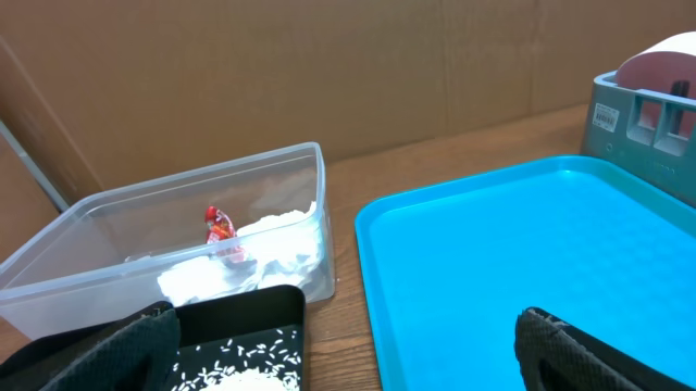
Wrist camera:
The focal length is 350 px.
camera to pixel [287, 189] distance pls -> roughly 456 mm
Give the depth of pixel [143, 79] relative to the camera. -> roughly 544 mm
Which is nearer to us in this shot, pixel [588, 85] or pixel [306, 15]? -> pixel [306, 15]
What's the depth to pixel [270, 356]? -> roughly 294 mm
